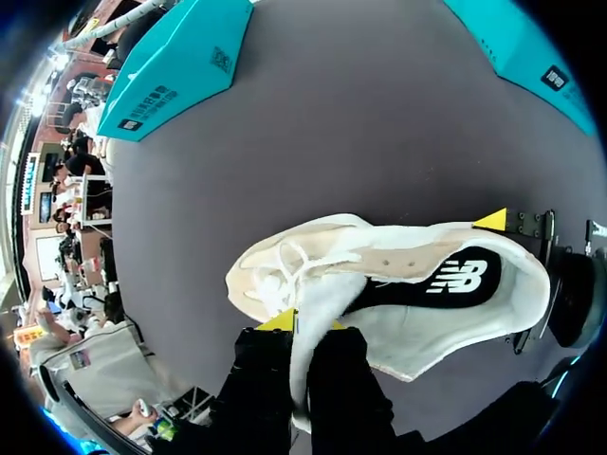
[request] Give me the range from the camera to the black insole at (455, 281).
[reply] In this image, the depth of the black insole at (455, 281) is roughly 13.2 centimetres.
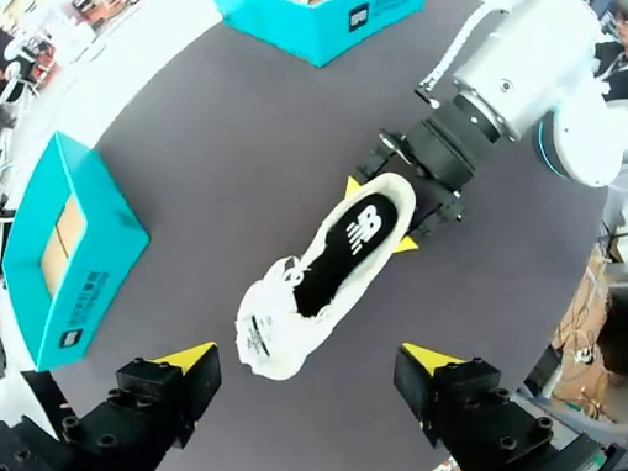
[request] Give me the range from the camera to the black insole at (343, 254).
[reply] In this image, the depth of the black insole at (343, 254) is roughly 31.3 centimetres.
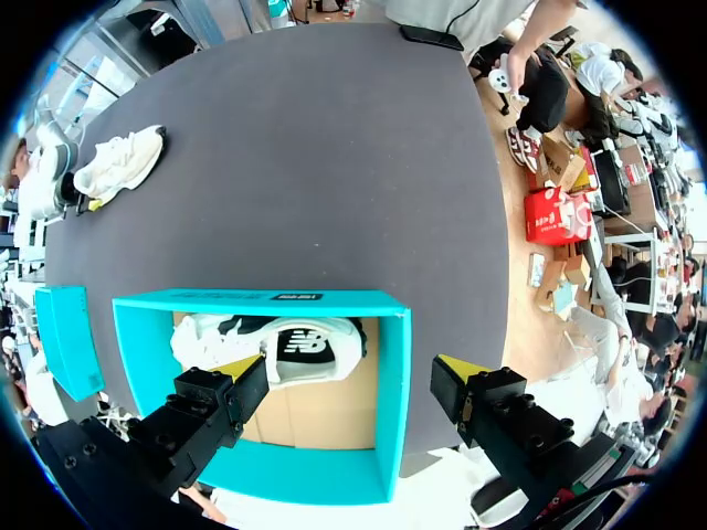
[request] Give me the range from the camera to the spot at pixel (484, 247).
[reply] In this image, the depth of the spot at pixel (484, 247) is roughly 34.3 centimetres.
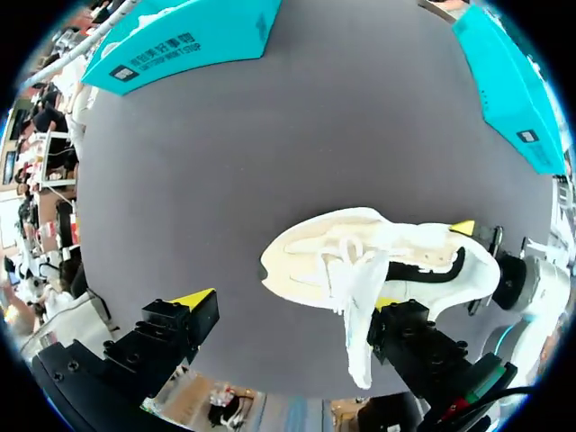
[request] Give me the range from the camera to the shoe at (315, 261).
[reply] In this image, the depth of the shoe at (315, 261) is roughly 17.0 centimetres.
